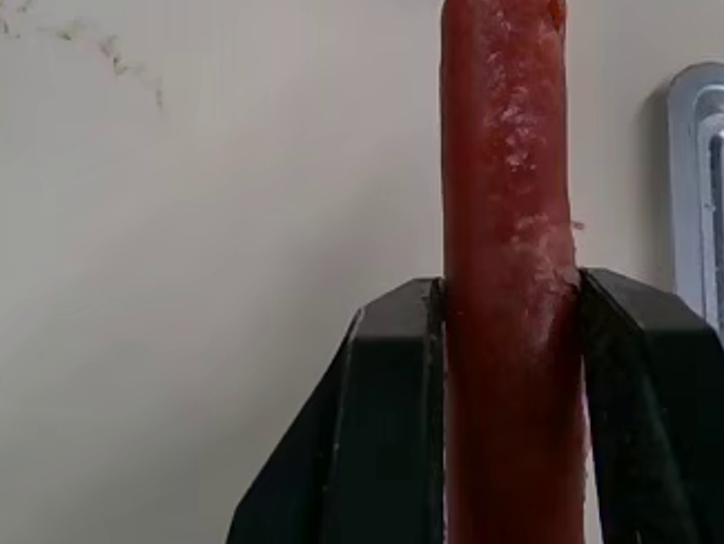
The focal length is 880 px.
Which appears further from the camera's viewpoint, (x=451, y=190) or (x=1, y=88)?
(x=1, y=88)

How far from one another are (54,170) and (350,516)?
16.8cm

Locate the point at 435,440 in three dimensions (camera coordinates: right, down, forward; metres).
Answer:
(0.006, 0.013, 0.070)

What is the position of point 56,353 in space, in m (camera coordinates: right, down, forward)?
(-0.062, 0.017, 0.192)

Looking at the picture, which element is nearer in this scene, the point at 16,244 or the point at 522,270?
the point at 522,270

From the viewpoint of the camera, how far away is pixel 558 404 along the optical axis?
0.094 meters

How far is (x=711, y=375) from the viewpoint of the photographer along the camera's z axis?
7.1 centimetres

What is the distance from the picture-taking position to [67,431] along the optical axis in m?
0.185

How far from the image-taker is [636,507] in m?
0.072

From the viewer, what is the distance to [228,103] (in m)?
0.220

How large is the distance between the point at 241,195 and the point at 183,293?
0.027 meters

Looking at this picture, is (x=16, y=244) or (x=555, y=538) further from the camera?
(x=16, y=244)

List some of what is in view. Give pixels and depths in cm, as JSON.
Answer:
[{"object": "sausage", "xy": [506, 366], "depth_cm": 9.4}]

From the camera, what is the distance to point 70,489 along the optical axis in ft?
0.591

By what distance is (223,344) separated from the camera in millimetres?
194

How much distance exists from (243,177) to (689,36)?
13.1cm

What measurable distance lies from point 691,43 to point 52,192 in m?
0.172

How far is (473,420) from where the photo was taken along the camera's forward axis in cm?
9.5
